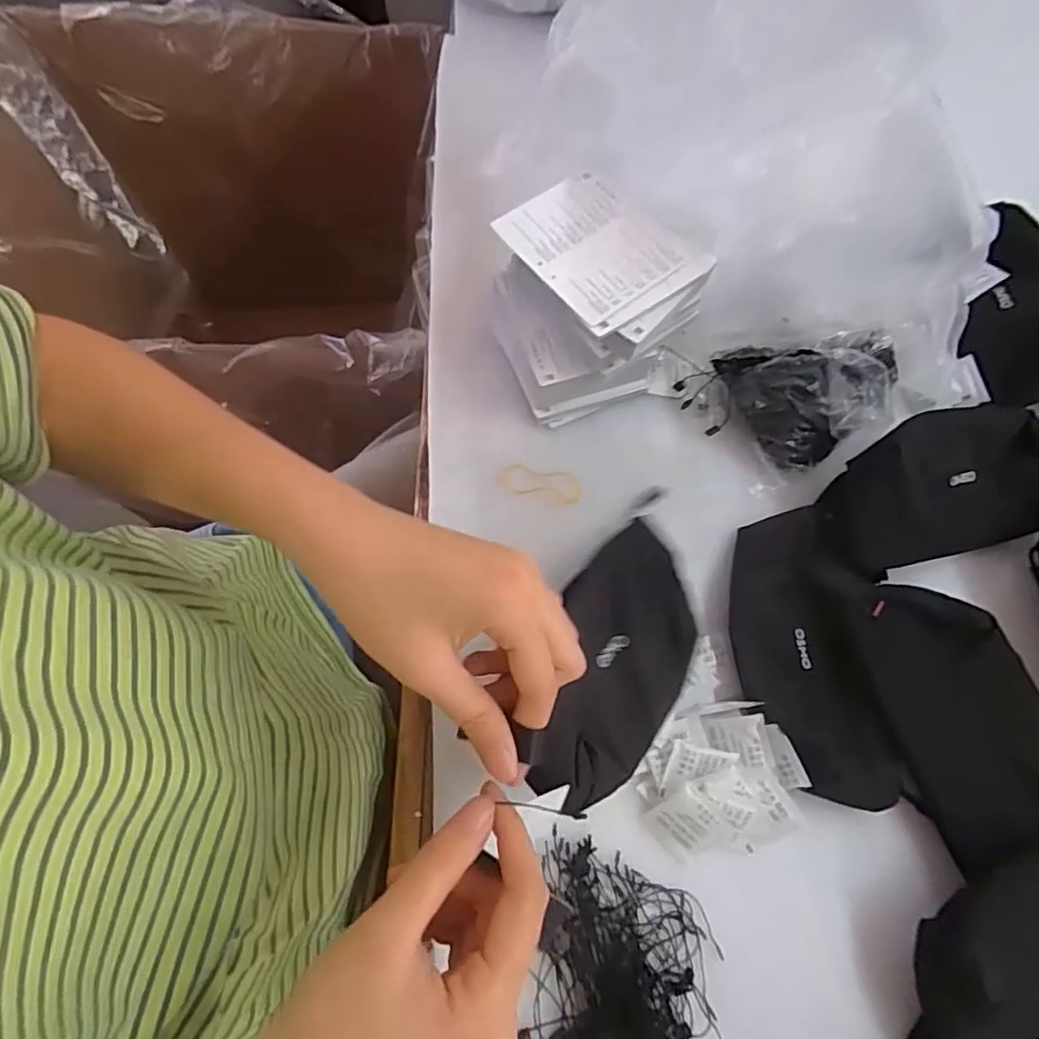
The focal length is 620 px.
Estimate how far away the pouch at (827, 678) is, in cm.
39.5
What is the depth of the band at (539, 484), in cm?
44.5
